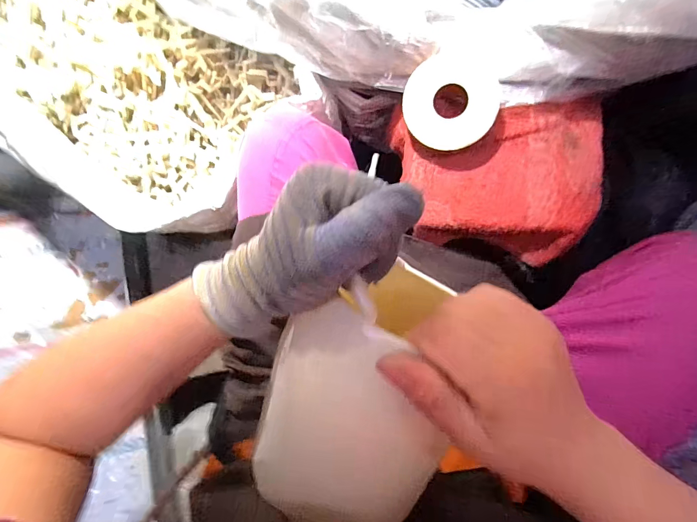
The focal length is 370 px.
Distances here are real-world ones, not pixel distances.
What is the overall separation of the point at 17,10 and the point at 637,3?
670mm

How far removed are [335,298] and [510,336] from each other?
0.302ft

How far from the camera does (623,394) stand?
351 mm

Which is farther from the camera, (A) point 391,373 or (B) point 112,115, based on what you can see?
(B) point 112,115

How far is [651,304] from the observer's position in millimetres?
330

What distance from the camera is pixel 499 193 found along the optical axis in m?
0.418

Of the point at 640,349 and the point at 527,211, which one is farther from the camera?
the point at 527,211

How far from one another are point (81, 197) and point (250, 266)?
374 millimetres

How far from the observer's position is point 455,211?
0.423m

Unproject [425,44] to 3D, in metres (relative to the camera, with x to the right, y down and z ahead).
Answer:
(0.084, -0.237, 0.404)

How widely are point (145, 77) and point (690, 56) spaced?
23.47 inches

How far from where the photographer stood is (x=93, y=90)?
47.8 cm

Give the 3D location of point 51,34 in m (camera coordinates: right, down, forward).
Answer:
(-0.367, -0.280, 0.455)

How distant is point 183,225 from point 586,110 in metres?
0.477

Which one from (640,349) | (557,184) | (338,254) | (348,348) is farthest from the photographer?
(557,184)

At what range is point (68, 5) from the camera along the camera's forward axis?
17.85 inches

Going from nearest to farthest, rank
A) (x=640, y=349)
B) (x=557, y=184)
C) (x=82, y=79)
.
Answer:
(x=640, y=349), (x=557, y=184), (x=82, y=79)

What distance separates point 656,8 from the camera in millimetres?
302

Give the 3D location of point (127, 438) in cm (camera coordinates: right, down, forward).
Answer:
(-41.3, 33.1, 68.9)

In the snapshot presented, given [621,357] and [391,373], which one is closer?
[391,373]

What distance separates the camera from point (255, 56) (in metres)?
0.489

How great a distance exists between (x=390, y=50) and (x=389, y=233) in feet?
1.050

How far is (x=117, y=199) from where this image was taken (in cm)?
48.7
